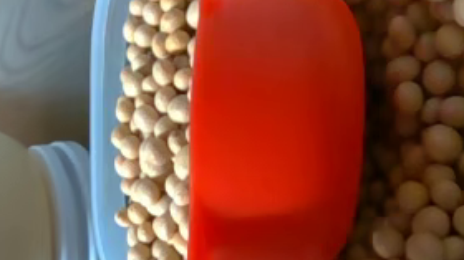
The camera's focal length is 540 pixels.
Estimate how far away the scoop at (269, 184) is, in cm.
9.1
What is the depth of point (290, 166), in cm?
8.7
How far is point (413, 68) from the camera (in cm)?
9.7
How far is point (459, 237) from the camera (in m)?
0.091
